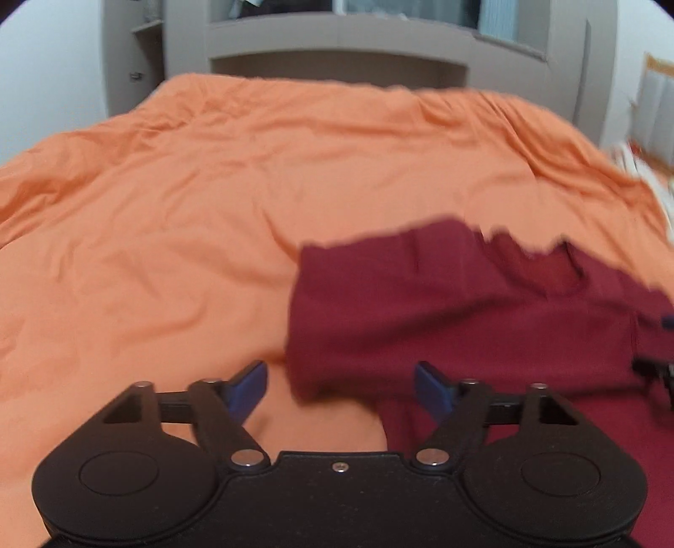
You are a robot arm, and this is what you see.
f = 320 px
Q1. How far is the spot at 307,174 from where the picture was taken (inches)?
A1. 18.5 inches, roughly.

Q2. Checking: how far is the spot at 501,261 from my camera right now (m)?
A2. 0.294 meters.

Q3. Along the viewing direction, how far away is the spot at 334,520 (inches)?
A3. It's roughly 1.7 inches from the lens.

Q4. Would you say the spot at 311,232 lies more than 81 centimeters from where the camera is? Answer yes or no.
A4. No.

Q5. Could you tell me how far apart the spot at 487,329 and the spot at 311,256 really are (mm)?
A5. Close to 158 millimeters.

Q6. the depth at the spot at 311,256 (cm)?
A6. Roughly 27.3 centimeters from the viewpoint.

